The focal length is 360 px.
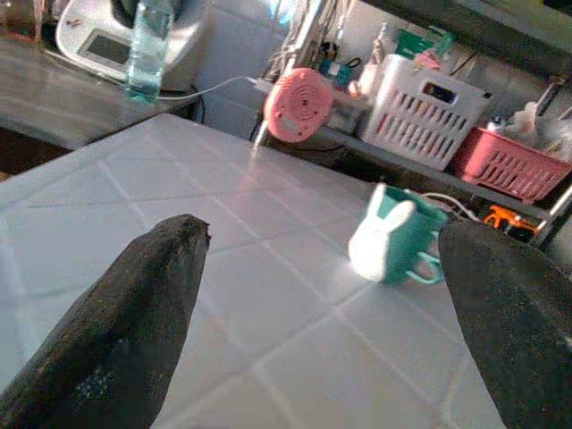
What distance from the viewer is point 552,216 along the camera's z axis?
2.935 ft

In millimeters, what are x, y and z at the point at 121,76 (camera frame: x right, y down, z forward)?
(-371, -301, 816)

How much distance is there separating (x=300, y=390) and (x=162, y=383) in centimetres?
17.4

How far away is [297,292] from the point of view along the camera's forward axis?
325 mm

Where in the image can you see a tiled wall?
[247,28]

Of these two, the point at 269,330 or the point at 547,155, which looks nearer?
the point at 269,330

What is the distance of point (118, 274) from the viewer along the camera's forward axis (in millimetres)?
68

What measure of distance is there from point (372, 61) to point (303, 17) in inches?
8.00

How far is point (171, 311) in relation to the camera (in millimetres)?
76

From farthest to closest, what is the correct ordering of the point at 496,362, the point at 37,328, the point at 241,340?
1. the point at 241,340
2. the point at 37,328
3. the point at 496,362

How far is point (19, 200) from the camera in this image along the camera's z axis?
306 millimetres

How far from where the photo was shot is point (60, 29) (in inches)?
32.77

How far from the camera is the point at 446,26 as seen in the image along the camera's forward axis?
910 mm

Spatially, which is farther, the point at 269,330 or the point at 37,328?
the point at 269,330

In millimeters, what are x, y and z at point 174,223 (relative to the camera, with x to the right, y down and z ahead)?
(-28, 4, 91)

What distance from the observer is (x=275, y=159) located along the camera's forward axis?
0.745m

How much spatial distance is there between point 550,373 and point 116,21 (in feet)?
3.382

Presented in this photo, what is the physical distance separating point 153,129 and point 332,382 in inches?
21.74
